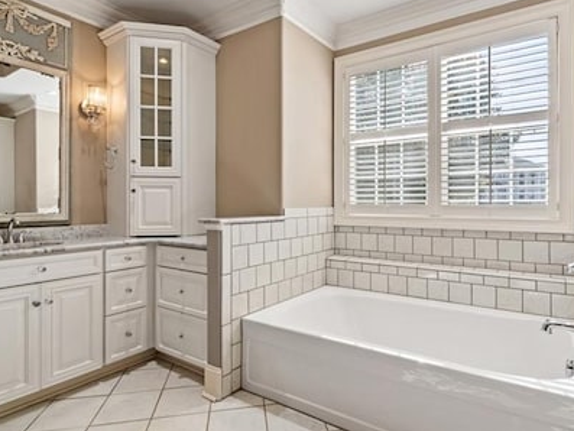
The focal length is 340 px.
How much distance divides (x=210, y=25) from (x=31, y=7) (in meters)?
1.19

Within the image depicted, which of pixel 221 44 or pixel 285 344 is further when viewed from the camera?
pixel 221 44

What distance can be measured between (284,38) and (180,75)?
0.86 m

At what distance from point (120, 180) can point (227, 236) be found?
118cm

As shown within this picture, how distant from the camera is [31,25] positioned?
238cm

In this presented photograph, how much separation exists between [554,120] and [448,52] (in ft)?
2.73

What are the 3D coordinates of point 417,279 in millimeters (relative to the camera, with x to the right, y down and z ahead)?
(943, 452, 2451)

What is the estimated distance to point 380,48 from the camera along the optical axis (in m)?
2.61

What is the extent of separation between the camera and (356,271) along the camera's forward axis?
2.74 metres

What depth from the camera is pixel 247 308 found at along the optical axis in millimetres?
2233

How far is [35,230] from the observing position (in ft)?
8.09

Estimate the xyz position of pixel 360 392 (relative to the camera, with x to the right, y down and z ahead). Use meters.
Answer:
(0.37, 0.86, 1.74)

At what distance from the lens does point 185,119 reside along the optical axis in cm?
270

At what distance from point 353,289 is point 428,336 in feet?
2.11

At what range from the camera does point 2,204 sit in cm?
234

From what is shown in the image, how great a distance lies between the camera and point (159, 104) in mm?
2684

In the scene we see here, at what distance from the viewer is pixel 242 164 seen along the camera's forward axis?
272cm

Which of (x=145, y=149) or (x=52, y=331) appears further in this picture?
(x=145, y=149)

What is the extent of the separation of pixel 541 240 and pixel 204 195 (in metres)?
2.42

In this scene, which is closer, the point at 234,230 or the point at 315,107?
the point at 234,230

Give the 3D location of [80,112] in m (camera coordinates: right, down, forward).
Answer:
(-1.55, -0.79, 2.66)
